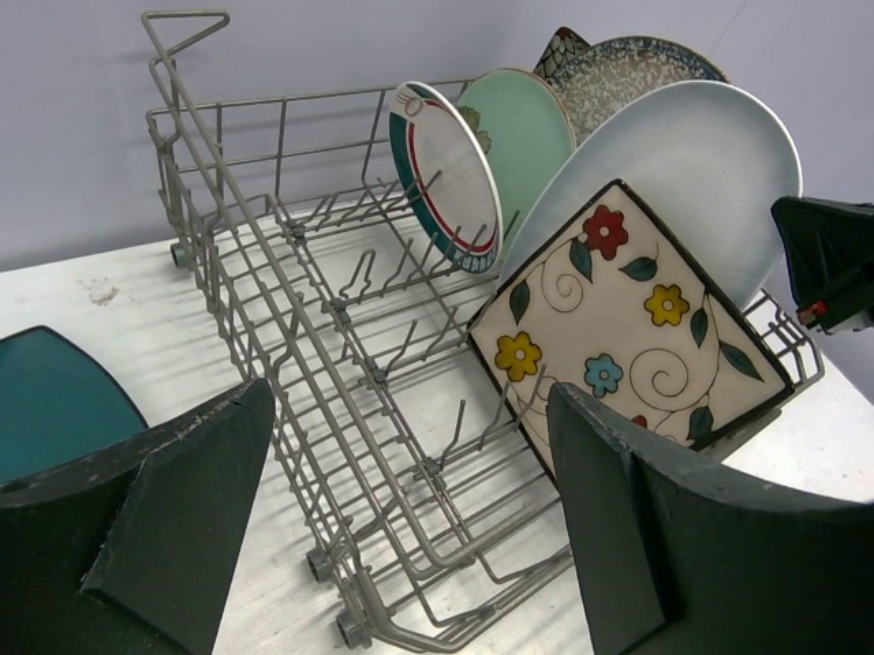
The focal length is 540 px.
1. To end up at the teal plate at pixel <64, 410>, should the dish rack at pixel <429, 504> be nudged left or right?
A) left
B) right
A)
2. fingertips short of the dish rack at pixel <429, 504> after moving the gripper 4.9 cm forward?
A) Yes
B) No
A)
